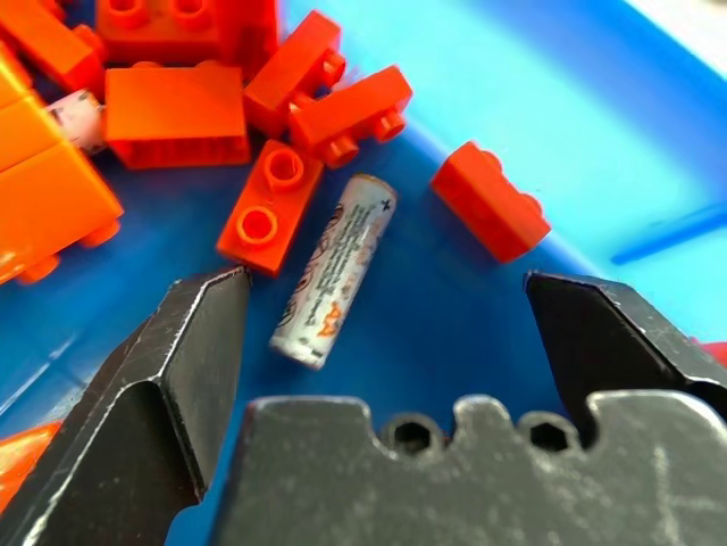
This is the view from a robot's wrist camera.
Q1. Depth of the battery located at (334, 271) from the viewer (centimeters)? Tell me briefly.
A1. The battery located at (334, 271) sits about 11.0 cm away.

Q2. Of the two, point (132, 370) and point (152, 242), which is closest to the camera? Tell me briefly.
A2. Point (132, 370) is the nearer one.

Q3. From this vantage point, how far off is point (368, 151) (centimeters)? Tell me briefly.
A3. Close to 12.8 cm.

Q4. i need the depth for point (88, 418)
Give it in centimeters. Tell me briefly.
A4. It's about 5.5 cm away.

Q5. Are the camera and point (302, 287) less than 8.6 cm apart?
A5. no

Q6. Estimate the distance between the camera and point (228, 208). Give it in centimeters. Tell me briefly.
A6. 12.0 cm or so.

